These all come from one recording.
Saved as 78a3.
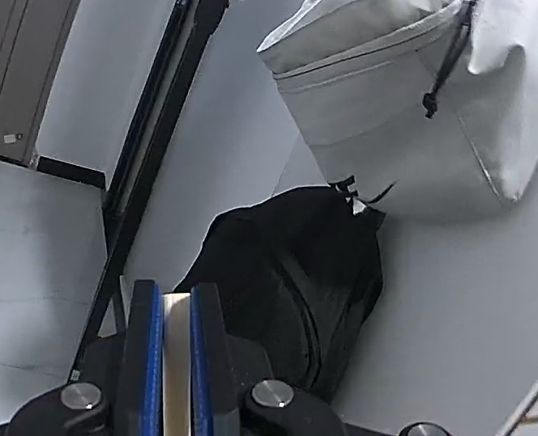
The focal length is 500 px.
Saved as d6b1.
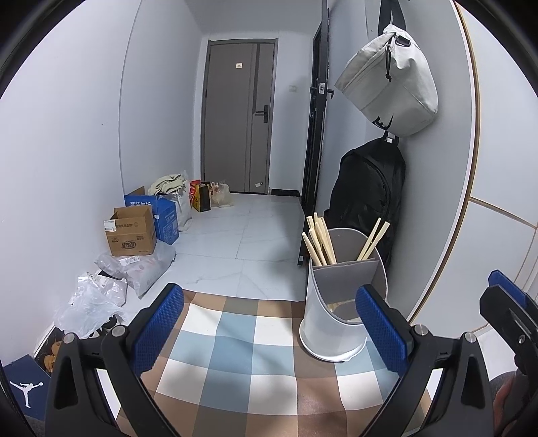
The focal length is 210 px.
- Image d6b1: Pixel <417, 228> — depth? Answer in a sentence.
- The image puts pixel <417, 228> at a depth of 402 mm.
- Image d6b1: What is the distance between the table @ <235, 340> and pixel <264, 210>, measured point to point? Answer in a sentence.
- The table @ <235, 340> and pixel <264, 210> are 1755 mm apart.
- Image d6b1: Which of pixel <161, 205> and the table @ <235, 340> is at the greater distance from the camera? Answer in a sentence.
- Of pixel <161, 205> and the table @ <235, 340>, the more distant from the viewpoint is pixel <161, 205>.
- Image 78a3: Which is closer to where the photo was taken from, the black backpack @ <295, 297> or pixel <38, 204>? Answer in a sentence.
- Looking at the black backpack @ <295, 297> and pixel <38, 204>, what sits nearer the lens is the black backpack @ <295, 297>.
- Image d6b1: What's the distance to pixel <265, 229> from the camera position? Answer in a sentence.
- Along the camera's viewing axis, pixel <265, 229> is 1645 mm out.
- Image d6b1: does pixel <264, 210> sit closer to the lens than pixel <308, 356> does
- No.
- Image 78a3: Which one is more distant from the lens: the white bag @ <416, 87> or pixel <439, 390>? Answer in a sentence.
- Between the white bag @ <416, 87> and pixel <439, 390>, the object deeper in the scene is pixel <439, 390>.
